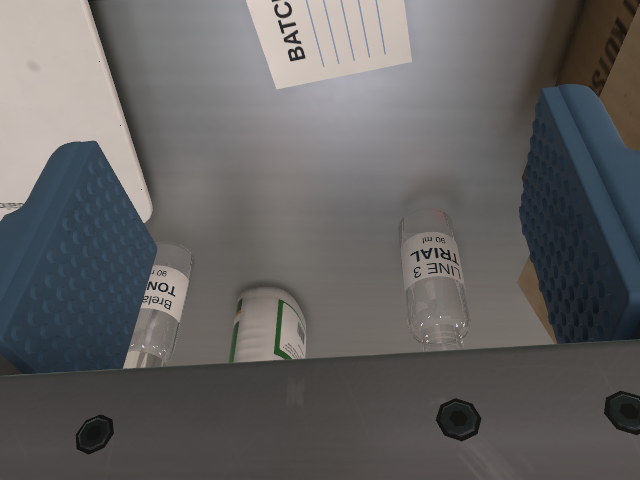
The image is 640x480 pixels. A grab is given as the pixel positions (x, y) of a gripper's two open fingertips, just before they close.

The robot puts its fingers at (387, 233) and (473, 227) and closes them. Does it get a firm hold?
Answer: No

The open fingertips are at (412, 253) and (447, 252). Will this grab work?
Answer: No

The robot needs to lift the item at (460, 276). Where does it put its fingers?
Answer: [[386, 253], [475, 248]]

